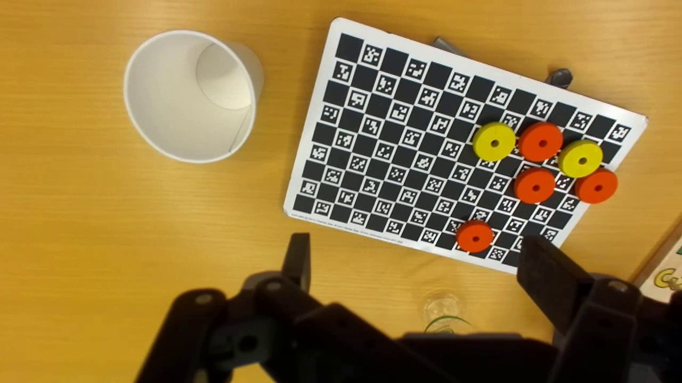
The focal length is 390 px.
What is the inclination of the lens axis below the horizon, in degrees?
64
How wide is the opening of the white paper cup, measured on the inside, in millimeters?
83
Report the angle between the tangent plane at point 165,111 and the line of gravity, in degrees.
4
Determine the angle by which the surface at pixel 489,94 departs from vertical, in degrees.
86
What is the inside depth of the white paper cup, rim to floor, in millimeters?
104
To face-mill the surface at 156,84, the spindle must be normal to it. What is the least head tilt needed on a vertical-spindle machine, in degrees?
85
